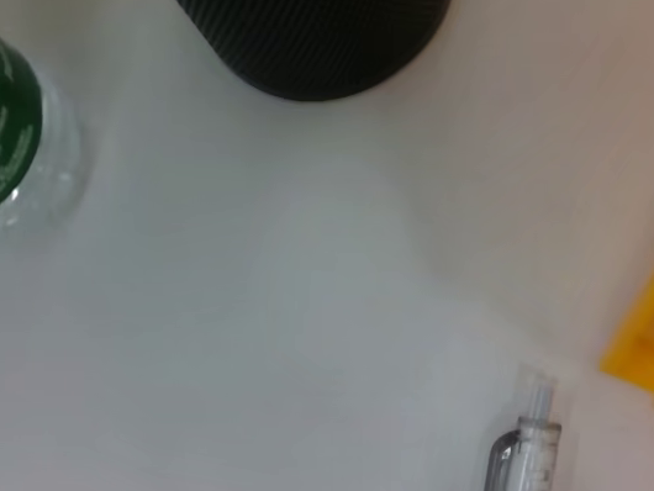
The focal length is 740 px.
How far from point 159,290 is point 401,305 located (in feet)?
0.237

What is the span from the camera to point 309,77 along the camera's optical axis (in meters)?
0.209

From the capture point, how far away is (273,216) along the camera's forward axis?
220mm

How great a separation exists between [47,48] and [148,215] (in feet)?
0.226

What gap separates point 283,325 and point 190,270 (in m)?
0.033

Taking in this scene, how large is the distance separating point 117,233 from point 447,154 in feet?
0.334

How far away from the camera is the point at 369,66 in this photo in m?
0.209

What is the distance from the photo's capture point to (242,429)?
8.23 inches

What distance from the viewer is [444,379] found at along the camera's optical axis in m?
0.200

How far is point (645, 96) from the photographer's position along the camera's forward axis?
20.3cm

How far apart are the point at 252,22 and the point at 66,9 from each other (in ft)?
0.316

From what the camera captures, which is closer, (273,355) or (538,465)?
(538,465)

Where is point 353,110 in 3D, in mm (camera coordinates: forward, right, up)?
(221, 8, 40)

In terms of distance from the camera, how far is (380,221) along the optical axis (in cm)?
21.2

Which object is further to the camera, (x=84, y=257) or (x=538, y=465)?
(x=84, y=257)

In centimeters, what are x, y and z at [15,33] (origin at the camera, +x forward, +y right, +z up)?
(25.1, -10.3, 7.0)

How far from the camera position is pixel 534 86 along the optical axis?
210 millimetres

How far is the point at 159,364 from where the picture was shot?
8.58 inches

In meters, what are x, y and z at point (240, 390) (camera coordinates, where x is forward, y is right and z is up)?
(0.211, -0.025, -0.041)

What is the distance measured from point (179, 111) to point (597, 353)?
0.460 ft
